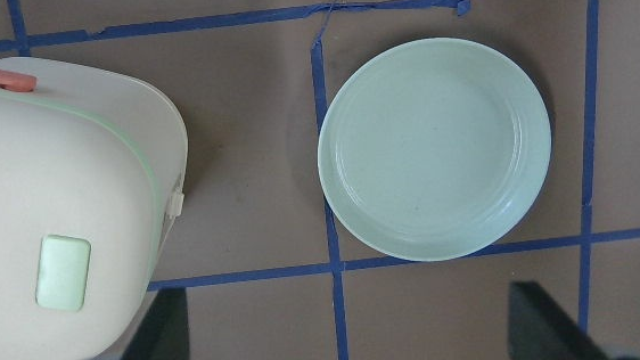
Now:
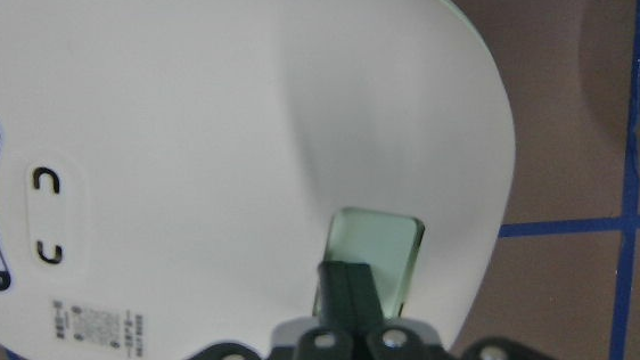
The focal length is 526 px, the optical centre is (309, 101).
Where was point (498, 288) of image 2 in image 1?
[254, 320]
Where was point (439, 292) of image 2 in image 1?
[107, 284]
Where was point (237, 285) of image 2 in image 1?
out of view
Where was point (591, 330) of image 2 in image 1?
[323, 351]
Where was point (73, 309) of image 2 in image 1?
out of view
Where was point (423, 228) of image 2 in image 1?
[92, 247]
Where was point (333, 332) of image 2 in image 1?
on the gripper
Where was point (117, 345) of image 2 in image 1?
out of view
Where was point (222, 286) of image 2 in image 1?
out of view
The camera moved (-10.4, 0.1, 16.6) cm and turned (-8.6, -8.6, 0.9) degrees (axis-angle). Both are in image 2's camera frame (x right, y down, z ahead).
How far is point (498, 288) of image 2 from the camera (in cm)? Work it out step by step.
In image 1: (254, 320)
Lens distortion: small
With the camera's turn undone = (254, 320) rotated by (8.6, 8.6, -0.9) degrees = (337, 232)
Shift in x = 337 − 498 = -161 px
Pixels from centre = 337 − 309 = 28 px
Depth = (focal length × move right − pixels from centre × move ahead) ÷ shift = (526 × (-10.4) − 28 × 16.6) ÷ (-161) = (-5470.4 − 464.8) ÷ (-161) = -5935.2 ÷ (-161) = 36.9 cm
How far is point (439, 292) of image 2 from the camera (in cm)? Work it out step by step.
In image 1: (107, 284)
Lens distortion: small
With the camera's turn undone = (107, 284) rotated by (8.6, 8.6, -0.9) degrees = (201, 196)
Shift in x = 201 − 439 = -238 px
Pixels from centre = 201 − 309 = -108 px
Depth = (focal length × move right − pixels from centre × move ahead) ÷ shift = (526 × (-10.4) − (-108) × 16.6) ÷ (-238) = (-5470.4 − (-1792.8)) ÷ (-238) = -3677.6 ÷ (-238) = 15.5 cm
